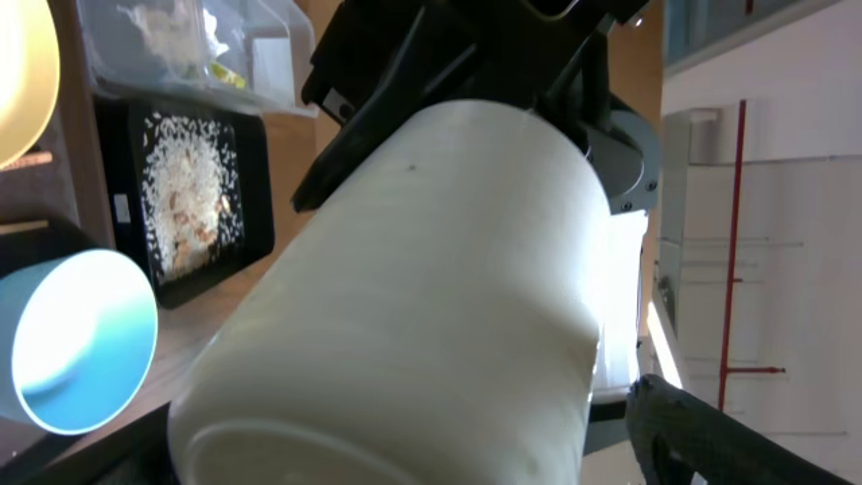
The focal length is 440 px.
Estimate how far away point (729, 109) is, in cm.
274.7
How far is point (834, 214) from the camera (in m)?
2.339
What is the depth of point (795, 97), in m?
2.441
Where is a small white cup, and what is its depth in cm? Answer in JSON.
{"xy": [78, 315], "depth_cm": 33.1}
